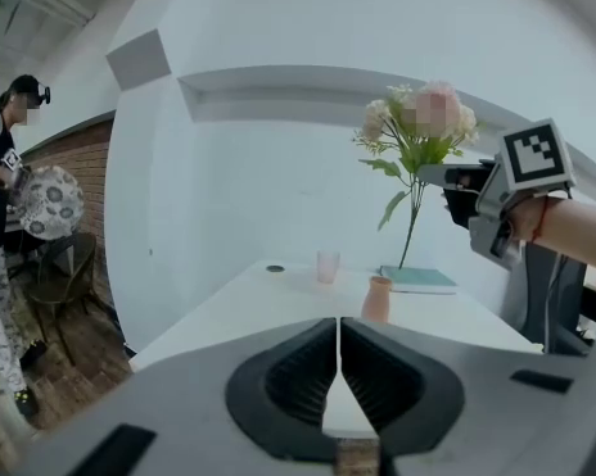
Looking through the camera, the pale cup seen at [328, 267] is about 0.629 metres away.
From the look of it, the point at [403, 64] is 0.440 metres from the camera.
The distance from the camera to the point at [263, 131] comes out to 0.747 metres.
